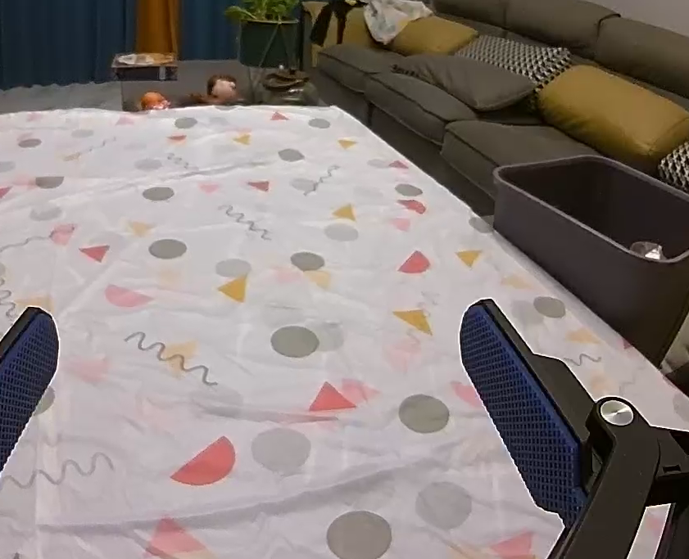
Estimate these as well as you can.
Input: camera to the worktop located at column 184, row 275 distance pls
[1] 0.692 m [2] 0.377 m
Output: [2]
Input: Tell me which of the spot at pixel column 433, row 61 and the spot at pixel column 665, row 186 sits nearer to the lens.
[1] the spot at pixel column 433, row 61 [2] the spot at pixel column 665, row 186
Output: [2]
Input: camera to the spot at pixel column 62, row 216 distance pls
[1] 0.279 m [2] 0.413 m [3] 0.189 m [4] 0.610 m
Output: [2]
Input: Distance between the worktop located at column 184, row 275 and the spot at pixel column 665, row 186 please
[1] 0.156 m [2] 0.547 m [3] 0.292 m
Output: [2]
